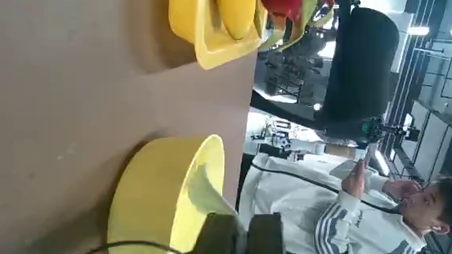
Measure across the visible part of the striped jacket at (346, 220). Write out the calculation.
Physical size ≈ 67.7 cm
Edge pixels: (240, 204), (411, 230)
Apparent size = √((411 − 240)² + (230 − 204)²) = 173 px
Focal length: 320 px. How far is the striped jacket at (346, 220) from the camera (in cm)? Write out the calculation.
Distance from the camera = focal length × physical size ÷ apparent size = 320 × 67.7 ÷ 173 = 125.2 cm
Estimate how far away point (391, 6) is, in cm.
589.9
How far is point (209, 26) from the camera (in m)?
0.30
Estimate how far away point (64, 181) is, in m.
0.15
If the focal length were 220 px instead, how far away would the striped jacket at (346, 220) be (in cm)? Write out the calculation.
Distance from the camera = focal length × physical size ÷ apparent size = 220 × 67.7 ÷ 173 = 86.1 cm
